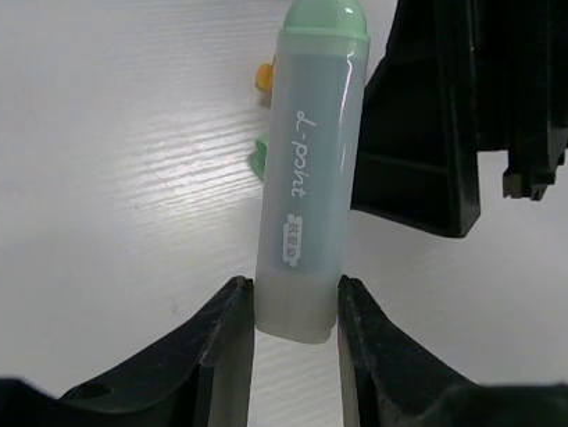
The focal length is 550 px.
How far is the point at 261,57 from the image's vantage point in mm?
285

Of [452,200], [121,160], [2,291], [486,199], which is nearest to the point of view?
[452,200]

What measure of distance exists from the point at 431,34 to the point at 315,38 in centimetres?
5.6

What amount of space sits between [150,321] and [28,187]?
0.255ft

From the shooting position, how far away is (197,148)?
0.263 meters

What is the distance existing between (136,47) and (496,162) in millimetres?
203

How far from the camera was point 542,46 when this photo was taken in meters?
0.157

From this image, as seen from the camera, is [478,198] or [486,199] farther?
[486,199]

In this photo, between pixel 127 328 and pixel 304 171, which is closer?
pixel 304 171

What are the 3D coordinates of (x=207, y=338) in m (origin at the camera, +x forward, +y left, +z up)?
(0.099, 0.014, -0.023)

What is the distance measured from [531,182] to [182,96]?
0.167 m

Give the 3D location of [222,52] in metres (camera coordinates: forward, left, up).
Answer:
(0.280, 0.031, 0.082)

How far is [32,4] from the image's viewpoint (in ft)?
0.855

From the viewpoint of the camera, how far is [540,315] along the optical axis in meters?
0.287

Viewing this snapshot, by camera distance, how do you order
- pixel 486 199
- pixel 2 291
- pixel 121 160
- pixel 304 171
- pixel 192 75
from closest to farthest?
pixel 304 171 < pixel 2 291 < pixel 121 160 < pixel 192 75 < pixel 486 199

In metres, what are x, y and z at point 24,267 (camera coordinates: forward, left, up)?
(0.229, 0.107, -0.022)

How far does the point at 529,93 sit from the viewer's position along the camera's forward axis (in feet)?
0.539

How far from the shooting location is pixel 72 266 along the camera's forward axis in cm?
23.4

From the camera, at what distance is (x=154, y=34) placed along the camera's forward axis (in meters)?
0.273

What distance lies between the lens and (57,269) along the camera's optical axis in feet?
0.762

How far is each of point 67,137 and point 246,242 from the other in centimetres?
9.2

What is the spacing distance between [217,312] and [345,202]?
42mm
